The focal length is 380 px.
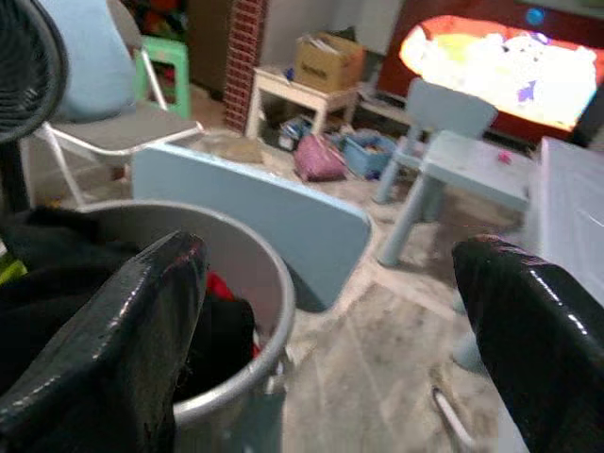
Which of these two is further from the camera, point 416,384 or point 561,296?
point 416,384

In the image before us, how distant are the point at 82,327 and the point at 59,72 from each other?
27.39 inches

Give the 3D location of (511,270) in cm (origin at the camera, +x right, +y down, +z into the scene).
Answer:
(4.2, 0.9, 7.7)

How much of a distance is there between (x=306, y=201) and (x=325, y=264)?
9.8 centimetres

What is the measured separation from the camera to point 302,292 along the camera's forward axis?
57.9cm

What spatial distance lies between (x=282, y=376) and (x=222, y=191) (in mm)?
287

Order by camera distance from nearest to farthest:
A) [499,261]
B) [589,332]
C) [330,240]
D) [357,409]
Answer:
[589,332]
[499,261]
[330,240]
[357,409]

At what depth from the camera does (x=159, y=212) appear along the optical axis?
53.0cm

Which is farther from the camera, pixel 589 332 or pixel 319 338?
pixel 319 338

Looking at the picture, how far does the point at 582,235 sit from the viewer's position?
1.259ft

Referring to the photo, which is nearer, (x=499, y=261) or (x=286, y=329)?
(x=499, y=261)

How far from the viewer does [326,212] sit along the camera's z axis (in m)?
0.523

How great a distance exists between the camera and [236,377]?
1.056 feet

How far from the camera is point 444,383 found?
1.089 meters

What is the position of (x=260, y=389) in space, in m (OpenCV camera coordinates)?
(-0.038, 0.148, 0.340)

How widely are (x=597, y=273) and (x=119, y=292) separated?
1.233 ft

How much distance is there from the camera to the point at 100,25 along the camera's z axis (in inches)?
42.97

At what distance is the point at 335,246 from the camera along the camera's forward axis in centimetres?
53.7

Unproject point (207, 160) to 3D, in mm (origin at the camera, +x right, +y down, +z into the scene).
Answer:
(-137, -90, 548)

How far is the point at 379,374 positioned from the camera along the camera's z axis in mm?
1073

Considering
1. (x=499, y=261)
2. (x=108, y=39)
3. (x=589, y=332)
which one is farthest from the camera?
(x=108, y=39)

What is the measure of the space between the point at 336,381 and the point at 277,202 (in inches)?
26.80

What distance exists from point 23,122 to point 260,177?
39.5cm
